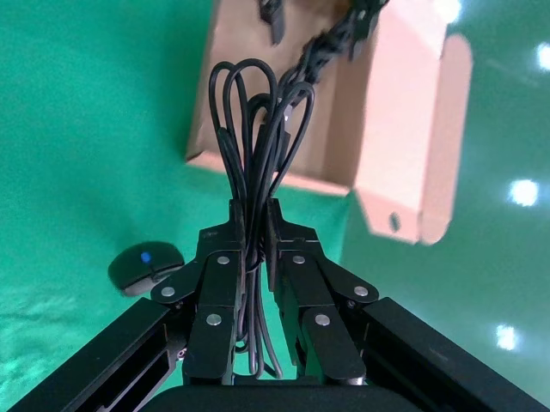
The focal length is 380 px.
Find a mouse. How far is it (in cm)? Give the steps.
Pixel: (148, 262)
Edge pixels: (115, 286), (171, 245)
Size in the image = sqrt((171 - 115)^2 + (286 - 245)^2) = 69 px
Actual size: about 6.8 cm
Depth = focal length * actual size / size in the image = 380 * 6.8 / 69 = 37.4 cm
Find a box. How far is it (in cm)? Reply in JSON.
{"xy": [381, 146], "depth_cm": 49.6}
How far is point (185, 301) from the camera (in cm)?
10.1
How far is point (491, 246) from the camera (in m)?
0.592
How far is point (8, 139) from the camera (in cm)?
33.1
